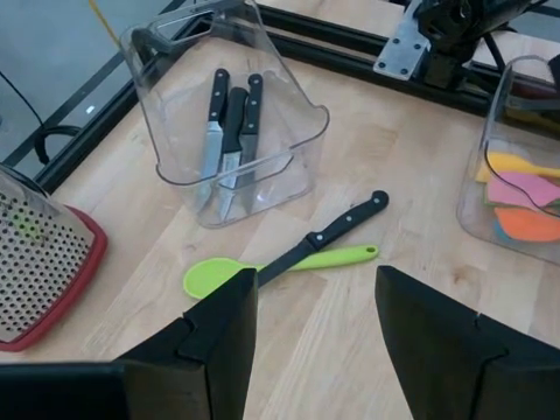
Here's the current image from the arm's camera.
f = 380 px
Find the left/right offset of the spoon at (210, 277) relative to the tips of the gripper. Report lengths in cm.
Left by 8.0 cm
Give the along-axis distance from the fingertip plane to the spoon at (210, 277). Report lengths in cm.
Roughly 24.3 cm
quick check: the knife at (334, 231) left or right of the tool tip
Right
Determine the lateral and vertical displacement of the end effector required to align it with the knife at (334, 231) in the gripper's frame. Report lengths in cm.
Right by 4.7 cm / down by 9.7 cm
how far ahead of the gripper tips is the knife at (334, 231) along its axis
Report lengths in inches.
Roughly 10.6 in
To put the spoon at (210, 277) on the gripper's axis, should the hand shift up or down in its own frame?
Down
